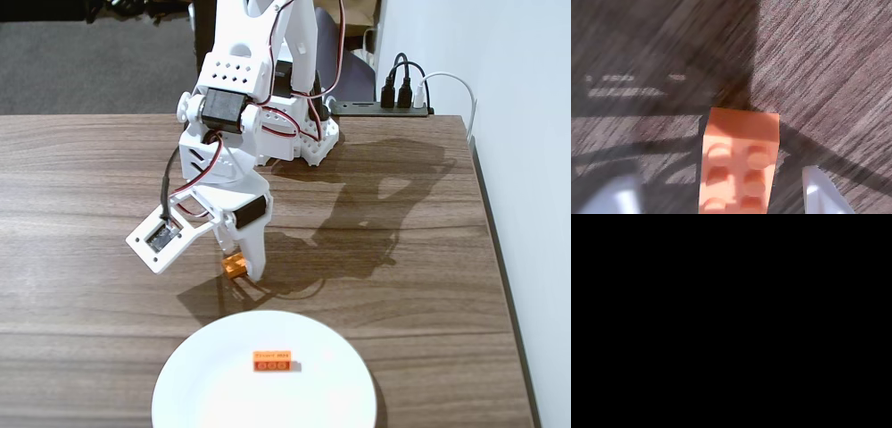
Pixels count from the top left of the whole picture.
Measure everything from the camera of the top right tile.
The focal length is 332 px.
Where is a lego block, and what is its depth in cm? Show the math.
Position in the image: (736, 178)
Endpoints: (700, 173), (773, 179)
Apparent span = √((773 - 700)² + (179 - 173)²) = 73 px
Physical span ≈ 1.8 cm
Depth = focal length · physical span / apparent span = 332 · 1.8 / 73 = 8.2 cm
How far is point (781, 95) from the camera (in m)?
0.088
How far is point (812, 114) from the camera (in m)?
0.090
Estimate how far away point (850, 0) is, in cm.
7.7
